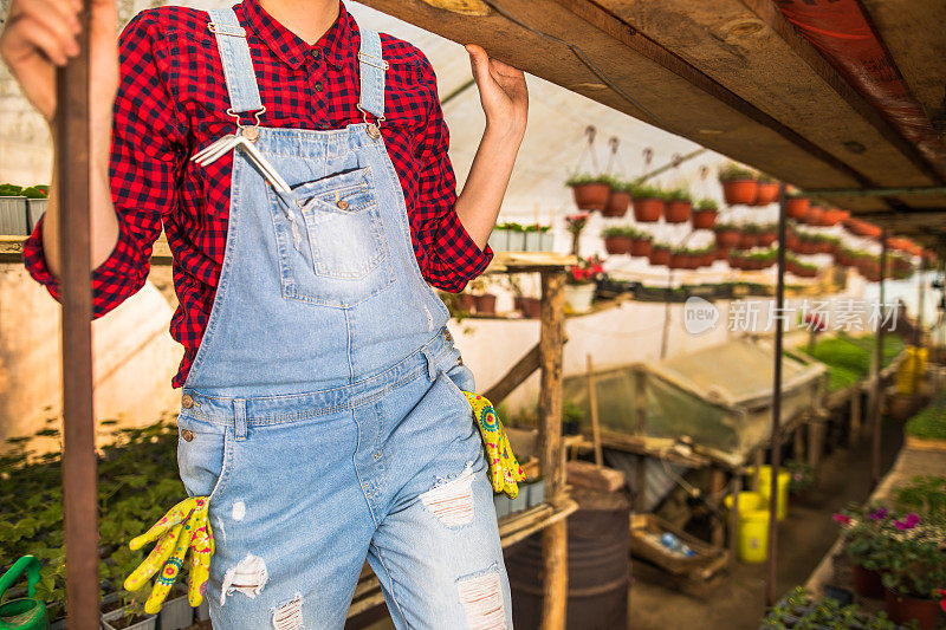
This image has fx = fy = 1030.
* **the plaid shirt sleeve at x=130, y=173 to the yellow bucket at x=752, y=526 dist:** 12.2 ft
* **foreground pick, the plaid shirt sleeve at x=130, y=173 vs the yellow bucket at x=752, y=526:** the plaid shirt sleeve
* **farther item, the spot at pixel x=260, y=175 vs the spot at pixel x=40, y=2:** the spot at pixel x=260, y=175
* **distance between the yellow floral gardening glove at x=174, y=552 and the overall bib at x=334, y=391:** 1.0 ft
